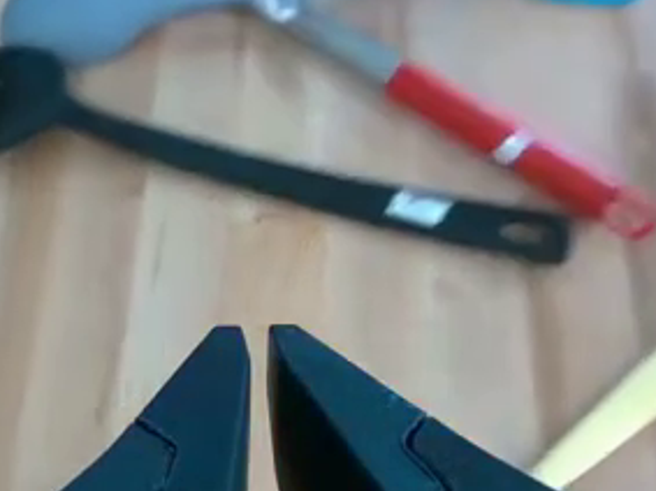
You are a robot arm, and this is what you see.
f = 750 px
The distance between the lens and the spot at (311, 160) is 0.372 m.
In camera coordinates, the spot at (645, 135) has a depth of 0.374 m.
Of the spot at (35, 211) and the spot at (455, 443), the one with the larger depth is the spot at (35, 211).
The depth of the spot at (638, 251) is 0.350 m.
